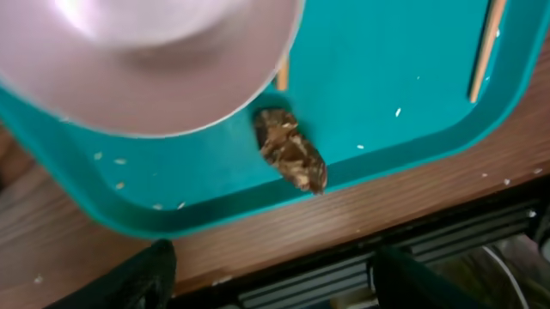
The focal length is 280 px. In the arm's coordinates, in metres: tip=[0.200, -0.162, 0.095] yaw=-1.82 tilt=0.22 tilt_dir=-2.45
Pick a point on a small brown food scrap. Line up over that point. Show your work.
Small brown food scrap: at (290, 160)
Going straight down, the gripper lands at: (247, 120)
Gap right in the image ≈ 0.024 m
Gap up in the image ≈ -0.019 m
Image right, in the arm's axes = (cos(yaw), sin(yaw)) = (cos(-1.82), sin(-1.82)) = (-0.247, -0.969)
Image up, in the arm's axes = (-sin(yaw), cos(yaw)) = (0.969, -0.247)
Move = gap right * image right + gap up * image up = 0.024 * (-0.247, -0.969) + (-0.019) * (0.969, -0.247) = (-0.024, -0.019) m
Goal = tip + move = (0.200, -0.162) + (-0.024, -0.019) = (0.176, -0.181) m
Distance to move = sqrt((-0.024)^2 + (-0.019)^2) = 0.031 m
Lined up before the move (within 0.02 m)? 0.031 >= 0.02, so no
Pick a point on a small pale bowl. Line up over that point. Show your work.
Small pale bowl: at (155, 59)
Going straight down, the gripper lands at: (247, 120)
Gap right in the image ≈ -0.046 m
Gap up in the image ≈ 0.043 m
Image right, in the arm's axes = (cos(yaw), sin(yaw)) = (cos(-1.82), sin(-1.82)) = (-0.247, -0.969)
Image up, in the arm's axes = (-sin(yaw), cos(yaw)) = (0.969, -0.247)
Move = gap right * image right + gap up * image up = -0.046 * (-0.247, -0.969) + 0.043 * (0.969, -0.247) = (0.053, 0.034) m
Goal = tip + move = (0.200, -0.162) + (0.053, 0.034) = (0.253, -0.128) m
Distance to move = sqrt(0.053^2 + 0.034^2) = 0.063 m
Lined up before the move (within 0.02 m)? 0.063 >= 0.02, so no
